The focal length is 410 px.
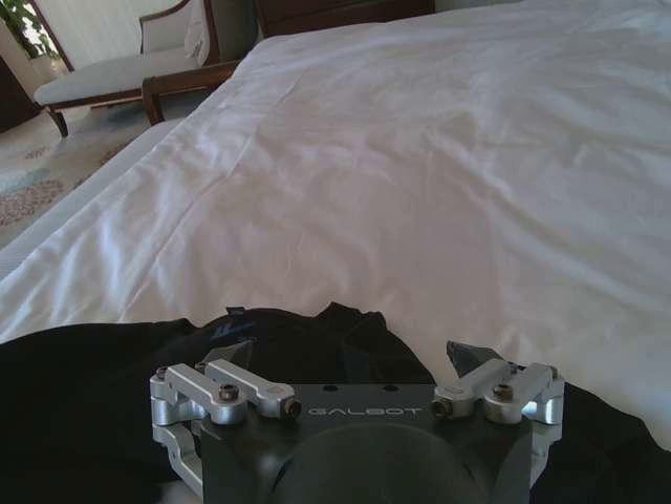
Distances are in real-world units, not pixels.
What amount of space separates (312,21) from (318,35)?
1655mm

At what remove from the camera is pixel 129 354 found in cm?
35.4

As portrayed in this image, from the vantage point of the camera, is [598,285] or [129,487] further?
[598,285]

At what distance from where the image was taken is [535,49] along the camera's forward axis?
2.583 ft

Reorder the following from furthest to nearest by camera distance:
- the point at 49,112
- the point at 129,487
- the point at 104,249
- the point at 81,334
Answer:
1. the point at 49,112
2. the point at 104,249
3. the point at 81,334
4. the point at 129,487

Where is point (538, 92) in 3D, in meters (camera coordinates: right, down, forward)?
(0.324, -0.252, 0.640)

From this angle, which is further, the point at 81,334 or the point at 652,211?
the point at 652,211

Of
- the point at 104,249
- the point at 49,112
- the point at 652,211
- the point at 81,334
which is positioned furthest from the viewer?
the point at 49,112

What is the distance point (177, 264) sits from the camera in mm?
504

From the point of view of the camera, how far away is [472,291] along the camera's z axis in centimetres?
39.3

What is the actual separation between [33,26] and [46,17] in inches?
48.30

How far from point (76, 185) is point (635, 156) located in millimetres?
2841

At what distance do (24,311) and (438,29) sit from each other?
43.46 inches

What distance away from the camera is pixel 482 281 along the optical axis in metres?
0.399

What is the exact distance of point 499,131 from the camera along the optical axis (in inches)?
23.08

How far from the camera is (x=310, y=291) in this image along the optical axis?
43.1 centimetres

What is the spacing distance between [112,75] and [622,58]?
333.4 centimetres

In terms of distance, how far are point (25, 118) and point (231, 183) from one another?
4779mm

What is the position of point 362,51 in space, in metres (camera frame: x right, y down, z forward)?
(0.077, -0.511, 1.037)

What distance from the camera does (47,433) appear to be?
275 mm

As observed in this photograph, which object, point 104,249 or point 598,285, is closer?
point 598,285

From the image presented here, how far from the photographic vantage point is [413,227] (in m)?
0.476

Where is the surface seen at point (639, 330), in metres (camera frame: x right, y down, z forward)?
(0.246, 0.061, 0.326)
